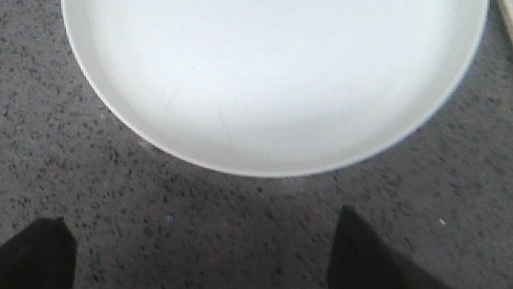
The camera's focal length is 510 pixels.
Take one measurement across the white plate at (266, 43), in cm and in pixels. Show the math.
True size ≈ 17.0 cm
Opposite edges: (71, 44), (476, 44)
Apparent size = 476 - 71 = 405 px
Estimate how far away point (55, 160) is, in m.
0.235
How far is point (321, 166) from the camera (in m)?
0.202
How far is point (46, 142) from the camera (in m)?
0.238
